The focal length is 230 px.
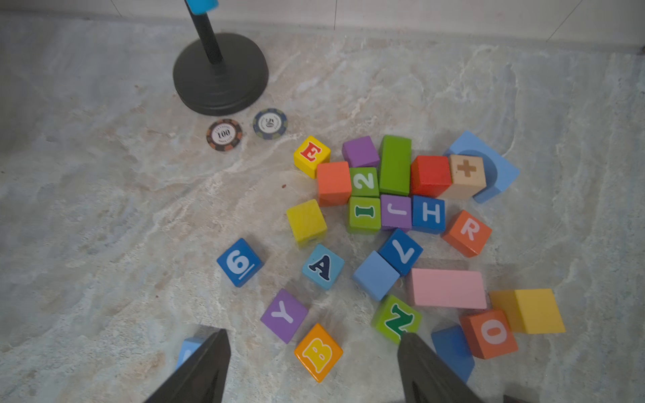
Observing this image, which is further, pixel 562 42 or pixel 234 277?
pixel 562 42

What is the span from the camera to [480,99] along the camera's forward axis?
0.282 metres

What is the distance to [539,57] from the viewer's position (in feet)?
0.995

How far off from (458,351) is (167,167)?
0.336 meters

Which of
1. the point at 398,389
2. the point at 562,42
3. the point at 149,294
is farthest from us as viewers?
the point at 562,42

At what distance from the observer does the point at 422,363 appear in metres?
0.077

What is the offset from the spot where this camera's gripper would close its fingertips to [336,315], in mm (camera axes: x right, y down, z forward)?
(22, 35, 110)

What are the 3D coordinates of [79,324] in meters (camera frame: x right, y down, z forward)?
(-0.215, 0.094, 0.207)

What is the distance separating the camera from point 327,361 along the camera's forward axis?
17.7 centimetres

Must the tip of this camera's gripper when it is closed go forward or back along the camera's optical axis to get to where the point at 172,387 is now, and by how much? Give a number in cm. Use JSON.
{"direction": "back", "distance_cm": 3.3}

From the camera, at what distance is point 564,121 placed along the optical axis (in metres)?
0.270

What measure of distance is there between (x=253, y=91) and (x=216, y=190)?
0.122m

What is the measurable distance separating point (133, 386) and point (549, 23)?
0.628 metres

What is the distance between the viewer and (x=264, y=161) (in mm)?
258

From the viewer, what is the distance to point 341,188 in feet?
0.693

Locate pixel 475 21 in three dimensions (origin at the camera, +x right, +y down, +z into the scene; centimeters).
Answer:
(23.2, -25.4, 32.1)

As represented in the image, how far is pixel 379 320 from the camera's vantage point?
18.6 centimetres

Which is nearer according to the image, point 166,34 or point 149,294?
point 149,294

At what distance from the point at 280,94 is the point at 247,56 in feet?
0.196

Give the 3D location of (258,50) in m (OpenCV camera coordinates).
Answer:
(-0.070, -0.198, 0.293)

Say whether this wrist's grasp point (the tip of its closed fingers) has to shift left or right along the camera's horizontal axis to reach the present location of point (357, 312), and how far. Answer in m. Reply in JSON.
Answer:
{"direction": "right", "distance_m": 0.040}

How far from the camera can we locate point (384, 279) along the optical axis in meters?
0.199

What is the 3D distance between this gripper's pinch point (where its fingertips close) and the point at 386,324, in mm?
112

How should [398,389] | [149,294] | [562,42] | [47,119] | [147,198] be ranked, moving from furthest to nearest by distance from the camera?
[562,42] → [47,119] → [147,198] → [149,294] → [398,389]

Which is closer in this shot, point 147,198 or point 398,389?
point 398,389

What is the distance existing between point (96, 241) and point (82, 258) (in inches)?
0.71
